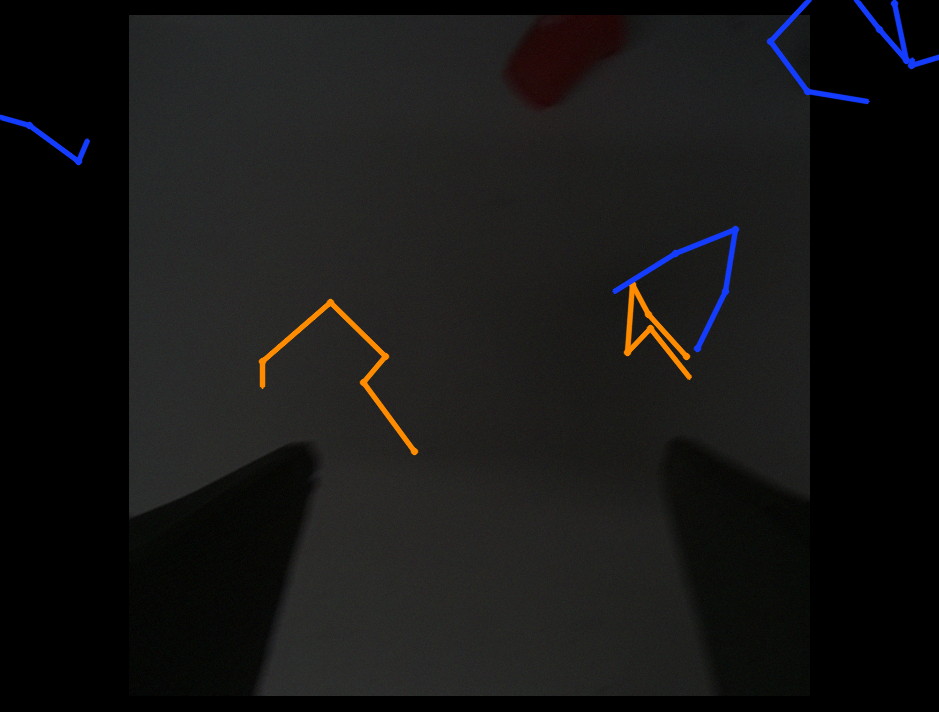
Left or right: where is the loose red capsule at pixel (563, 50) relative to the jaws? right
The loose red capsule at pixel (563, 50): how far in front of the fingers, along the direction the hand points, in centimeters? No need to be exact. 17
